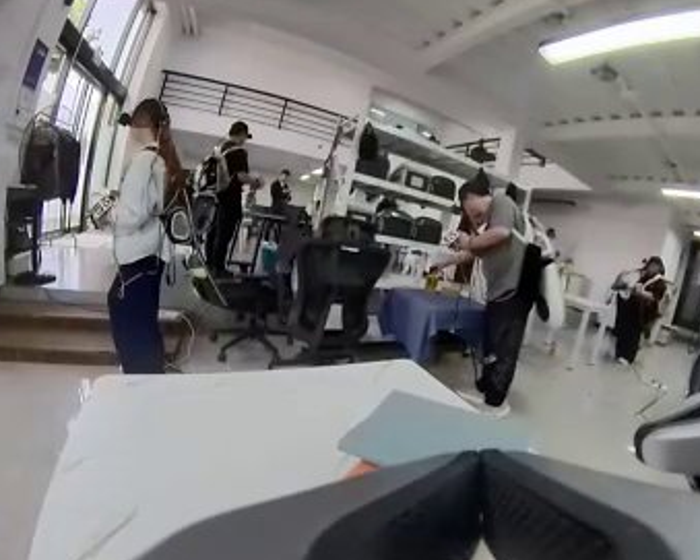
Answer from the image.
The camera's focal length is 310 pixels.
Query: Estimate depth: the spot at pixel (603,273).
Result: about 407.4 cm
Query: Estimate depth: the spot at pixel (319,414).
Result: about 54.3 cm
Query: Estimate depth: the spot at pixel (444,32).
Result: about 229.7 cm
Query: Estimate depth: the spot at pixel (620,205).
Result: about 390.0 cm
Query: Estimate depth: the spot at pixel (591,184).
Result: about 388.9 cm
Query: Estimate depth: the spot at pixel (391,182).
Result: about 245.5 cm
